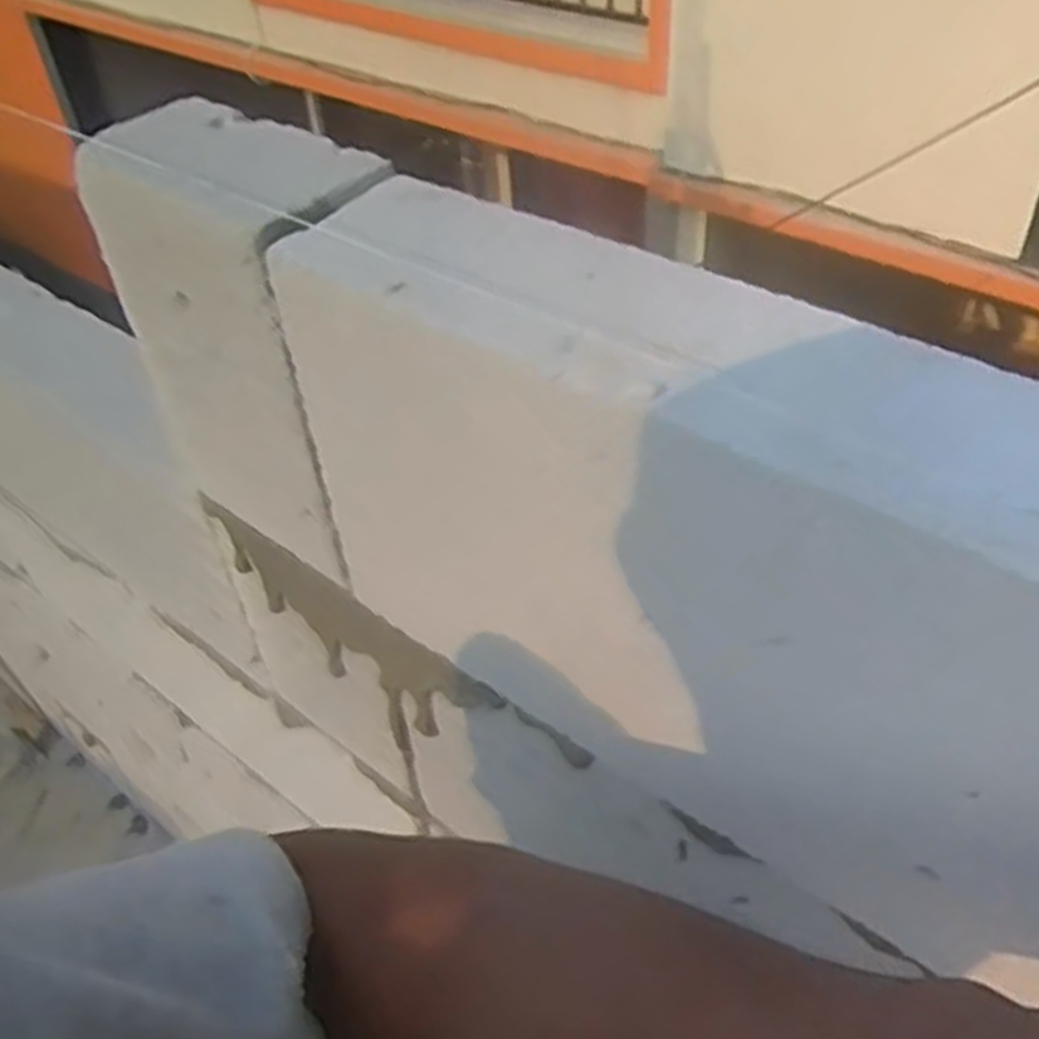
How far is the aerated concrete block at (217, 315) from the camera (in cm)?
49.3
